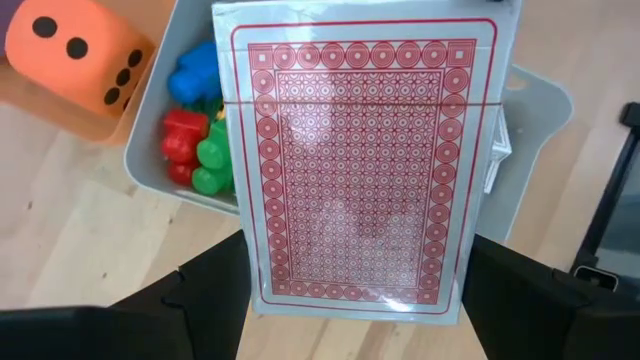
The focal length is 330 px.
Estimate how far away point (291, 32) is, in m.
0.073
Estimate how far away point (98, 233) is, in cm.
32.6
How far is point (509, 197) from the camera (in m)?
0.316
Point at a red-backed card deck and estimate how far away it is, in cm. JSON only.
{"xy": [362, 164], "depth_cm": 8.3}
